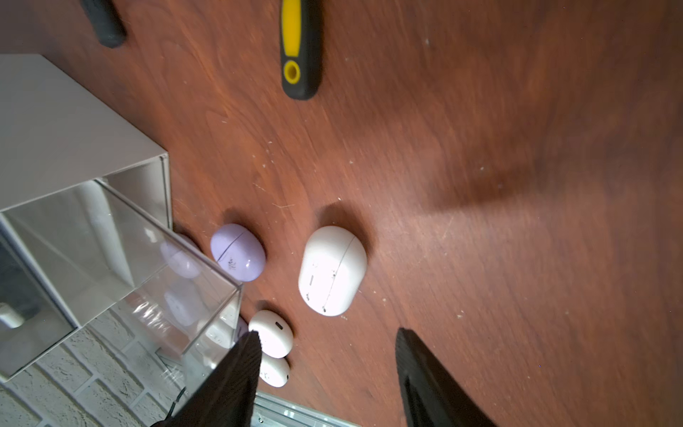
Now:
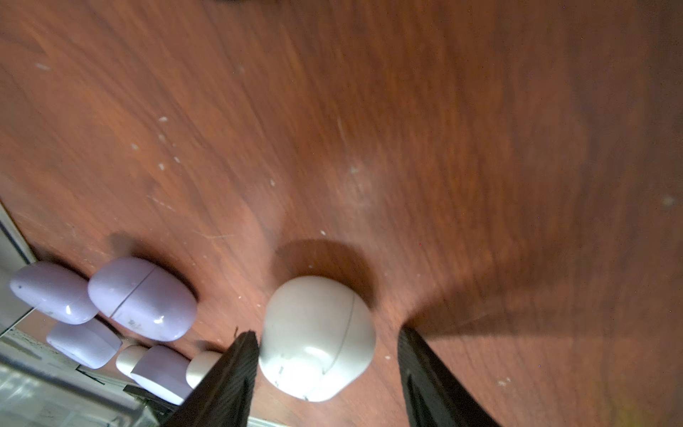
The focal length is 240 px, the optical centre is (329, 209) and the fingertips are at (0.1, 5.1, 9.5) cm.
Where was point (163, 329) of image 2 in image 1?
[245, 272]
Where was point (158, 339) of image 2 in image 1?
[242, 279]
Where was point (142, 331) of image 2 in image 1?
[234, 272]
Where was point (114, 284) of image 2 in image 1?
[225, 235]
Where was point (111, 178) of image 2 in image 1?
[237, 174]
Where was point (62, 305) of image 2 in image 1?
[185, 260]
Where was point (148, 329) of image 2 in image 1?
[238, 270]
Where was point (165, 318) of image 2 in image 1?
[249, 260]
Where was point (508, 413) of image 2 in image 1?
[474, 352]
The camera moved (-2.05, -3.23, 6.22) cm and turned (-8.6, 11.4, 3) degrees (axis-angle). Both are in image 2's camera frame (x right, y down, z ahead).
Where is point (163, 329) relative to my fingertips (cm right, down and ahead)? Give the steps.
In image 1: (245, 272)
Lens distortion: small
Corrected for the turn = (245, 272) rotated by (8.6, -11.4, -3) degrees = (193, 244)
Disparity in y = 244 − 329 = -85 px
Pixels from centre = 244 − 209 = 35 px
Depth = (focal length × move down − pixels from centre × move ahead) ÷ disparity = (240 × (-3.23) − 35 × 6.22) ÷ (-85) = (-775.2 − 217.7) ÷ (-85) = -992.9 ÷ (-85) = 11.7 cm
Right of the camera ≈ -8.1 cm
Down from the camera ≈ 5.5 cm
From the fingertips = (right, down, depth) − fingertips = (-8.1, 5.5, 11.7) − (0.1, 5.1, 9.5) = (-8.2, 0.4, 2.2) cm
Between the fingers? no
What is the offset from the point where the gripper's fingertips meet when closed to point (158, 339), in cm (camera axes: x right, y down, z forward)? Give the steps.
In image 1: (242, 279)
Lens distortion: small
Corrected for the turn = (242, 279) rotated by (8.6, -11.4, -3) degrees = (190, 252)
Disparity in y = 252 − 339 = -87 px
Pixels from centre = 252 − 209 = 43 px
Depth = (focal length × move down − pixels from centre × move ahead) ÷ disparity = (240 × (-3.23) − 43 × 6.22) ÷ (-87) = (-775.2 − 267.46) ÷ (-87) = -1042.66 ÷ (-87) = 12.0 cm
Right of the camera ≈ -8.5 cm
Down from the camera ≈ 6.1 cm
From the fingertips = (right, down, depth) − fingertips = (-8.5, 6.1, 12.0) − (0.1, 5.1, 9.5) = (-8.6, 1.0, 2.5) cm
Between the fingers? no
